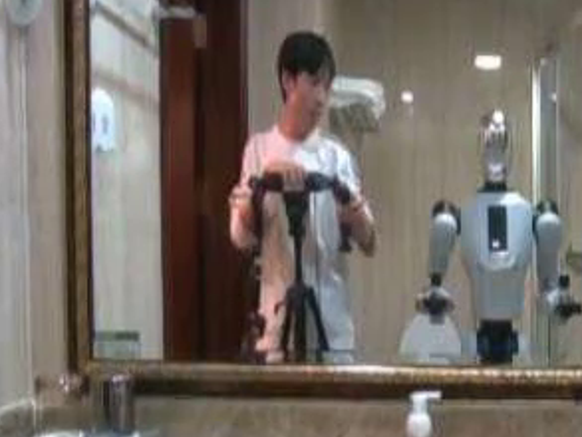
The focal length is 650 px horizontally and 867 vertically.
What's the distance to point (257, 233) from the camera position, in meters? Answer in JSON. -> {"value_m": 2.234}
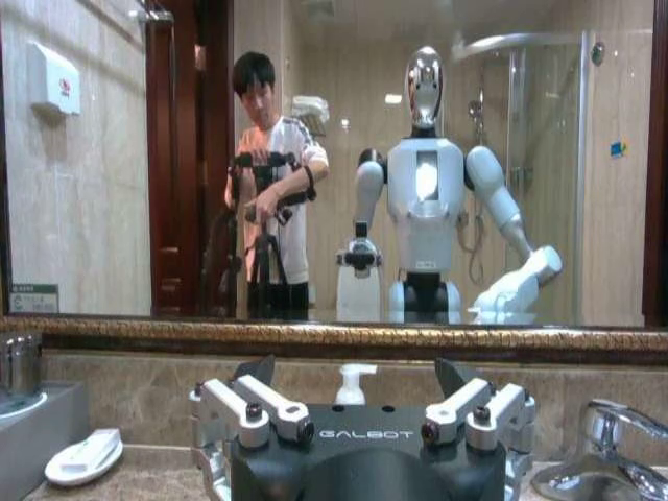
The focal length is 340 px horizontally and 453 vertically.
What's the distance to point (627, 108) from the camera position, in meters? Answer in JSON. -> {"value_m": 1.725}
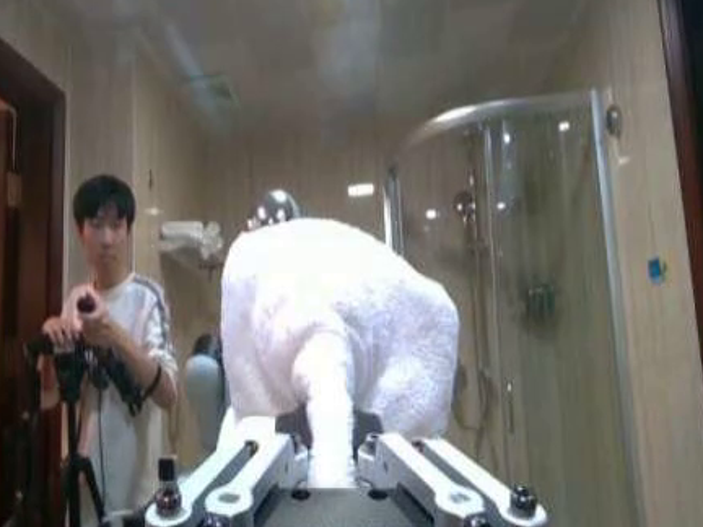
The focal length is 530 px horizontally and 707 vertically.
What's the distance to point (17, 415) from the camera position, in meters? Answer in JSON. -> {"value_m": 1.768}
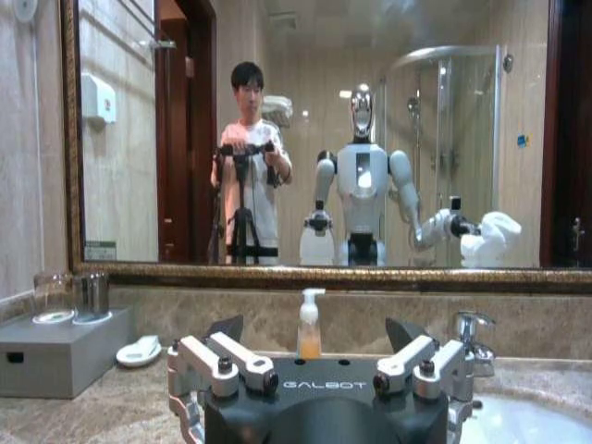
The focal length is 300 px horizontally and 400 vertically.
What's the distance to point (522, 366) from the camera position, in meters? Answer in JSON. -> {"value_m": 0.715}
